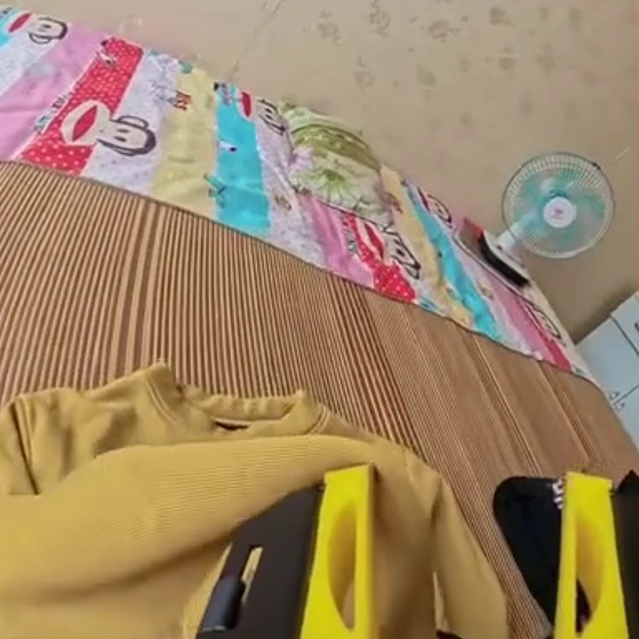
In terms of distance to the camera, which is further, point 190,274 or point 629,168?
point 629,168

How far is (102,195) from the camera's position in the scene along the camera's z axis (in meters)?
0.815

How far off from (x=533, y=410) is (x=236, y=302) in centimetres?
79.2

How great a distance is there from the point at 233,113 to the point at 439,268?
798 mm

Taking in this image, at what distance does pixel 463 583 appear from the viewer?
0.527 metres

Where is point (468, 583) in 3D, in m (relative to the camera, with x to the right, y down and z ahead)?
(0.186, 0.344, 0.529)

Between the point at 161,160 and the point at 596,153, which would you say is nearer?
the point at 161,160

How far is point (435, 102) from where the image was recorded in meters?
1.776

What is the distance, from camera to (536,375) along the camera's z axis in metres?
1.289

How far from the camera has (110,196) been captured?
2.704 feet

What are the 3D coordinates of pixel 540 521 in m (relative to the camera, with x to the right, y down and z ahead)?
(0.348, 0.316, 0.644)

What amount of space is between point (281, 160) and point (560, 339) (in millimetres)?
1170

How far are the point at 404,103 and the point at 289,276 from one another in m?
1.162

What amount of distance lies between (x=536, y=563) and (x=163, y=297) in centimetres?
71.4

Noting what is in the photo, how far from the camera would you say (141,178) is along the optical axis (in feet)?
3.022

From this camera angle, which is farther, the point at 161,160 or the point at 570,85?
the point at 570,85

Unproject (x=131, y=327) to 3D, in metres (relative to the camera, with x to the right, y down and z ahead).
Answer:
(-0.251, -0.002, 0.635)

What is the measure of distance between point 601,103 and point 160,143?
1767 millimetres

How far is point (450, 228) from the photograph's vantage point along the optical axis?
1.862 meters

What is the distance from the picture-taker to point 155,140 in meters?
1.065

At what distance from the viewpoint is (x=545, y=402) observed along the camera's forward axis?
1187 millimetres
